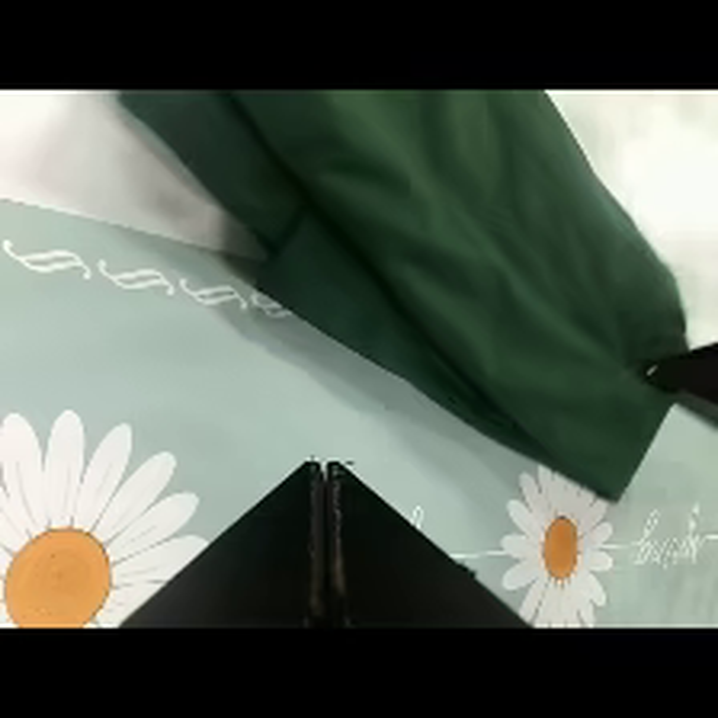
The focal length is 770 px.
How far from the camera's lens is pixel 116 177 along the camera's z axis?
296mm

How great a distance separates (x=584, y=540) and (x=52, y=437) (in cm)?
35.3

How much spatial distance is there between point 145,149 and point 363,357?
0.140 meters

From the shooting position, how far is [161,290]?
0.307 meters

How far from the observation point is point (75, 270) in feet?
0.930

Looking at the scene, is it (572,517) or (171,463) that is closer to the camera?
(171,463)

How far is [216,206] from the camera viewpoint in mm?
326

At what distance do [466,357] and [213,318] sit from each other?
0.132 meters

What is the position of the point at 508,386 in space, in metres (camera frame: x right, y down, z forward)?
(0.089, 0.008, 0.396)

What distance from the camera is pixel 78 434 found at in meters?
0.281

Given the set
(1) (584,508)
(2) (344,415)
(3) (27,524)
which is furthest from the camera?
(1) (584,508)

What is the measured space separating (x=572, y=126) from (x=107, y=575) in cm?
40.9

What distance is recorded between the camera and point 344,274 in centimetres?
35.8

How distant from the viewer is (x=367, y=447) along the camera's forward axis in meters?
0.375

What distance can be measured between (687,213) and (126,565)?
53.1 centimetres

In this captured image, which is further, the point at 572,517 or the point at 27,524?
the point at 572,517

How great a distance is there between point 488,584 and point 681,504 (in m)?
0.238

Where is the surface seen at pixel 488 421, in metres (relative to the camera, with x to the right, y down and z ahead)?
(0.086, 0.028, 0.431)

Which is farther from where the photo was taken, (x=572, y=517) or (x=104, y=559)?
(x=572, y=517)

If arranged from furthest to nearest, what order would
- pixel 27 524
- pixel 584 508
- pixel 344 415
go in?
pixel 584 508, pixel 344 415, pixel 27 524

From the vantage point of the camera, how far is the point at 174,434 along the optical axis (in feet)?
1.006

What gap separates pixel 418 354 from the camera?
38.8 centimetres

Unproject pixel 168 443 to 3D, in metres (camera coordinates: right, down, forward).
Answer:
(-0.066, 0.029, 0.305)
